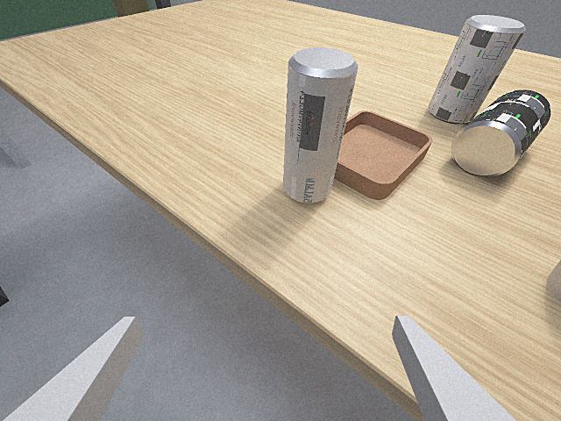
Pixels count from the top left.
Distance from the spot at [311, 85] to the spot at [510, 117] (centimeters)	24.0
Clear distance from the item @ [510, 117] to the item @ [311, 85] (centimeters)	15.4
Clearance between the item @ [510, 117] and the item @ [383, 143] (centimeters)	2.1
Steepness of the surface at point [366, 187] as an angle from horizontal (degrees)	90
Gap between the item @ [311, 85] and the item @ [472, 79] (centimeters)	23.0
